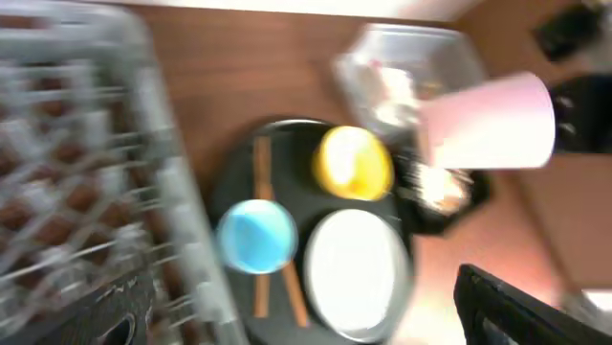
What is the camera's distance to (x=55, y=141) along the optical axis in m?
0.33

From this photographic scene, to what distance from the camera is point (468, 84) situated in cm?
72.6

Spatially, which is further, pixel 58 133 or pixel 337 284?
pixel 337 284

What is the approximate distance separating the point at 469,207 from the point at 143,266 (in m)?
0.63

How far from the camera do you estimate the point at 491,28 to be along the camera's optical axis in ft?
2.56

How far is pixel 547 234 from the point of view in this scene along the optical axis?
79.0 centimetres

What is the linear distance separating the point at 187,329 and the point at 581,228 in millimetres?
873

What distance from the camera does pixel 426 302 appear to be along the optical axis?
542 mm

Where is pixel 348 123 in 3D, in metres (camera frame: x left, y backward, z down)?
(-0.077, -0.576, -0.092)

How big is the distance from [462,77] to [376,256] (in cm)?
49.9

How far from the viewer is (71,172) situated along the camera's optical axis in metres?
0.33

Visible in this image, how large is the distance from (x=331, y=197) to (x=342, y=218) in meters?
0.04

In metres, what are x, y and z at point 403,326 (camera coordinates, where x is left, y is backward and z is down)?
(-0.155, -0.496, 0.247)

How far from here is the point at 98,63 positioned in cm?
35.3

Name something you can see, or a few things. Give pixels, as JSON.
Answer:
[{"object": "pink cup", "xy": [488, 119]}]

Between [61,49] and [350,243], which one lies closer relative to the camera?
[61,49]

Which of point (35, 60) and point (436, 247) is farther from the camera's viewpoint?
point (436, 247)

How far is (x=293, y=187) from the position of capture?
46.6 cm
